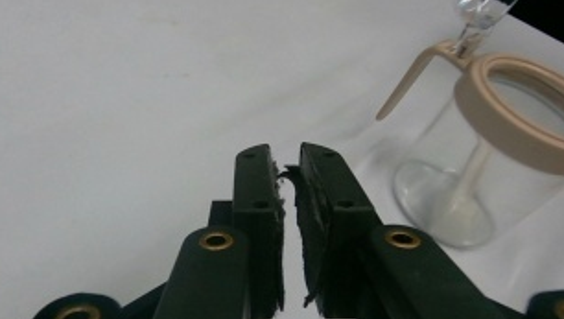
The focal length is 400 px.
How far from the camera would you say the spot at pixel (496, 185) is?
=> 0.221 m.
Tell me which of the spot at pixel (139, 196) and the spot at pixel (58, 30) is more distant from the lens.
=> The spot at pixel (58, 30).
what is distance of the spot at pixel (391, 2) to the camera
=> 0.510 m.
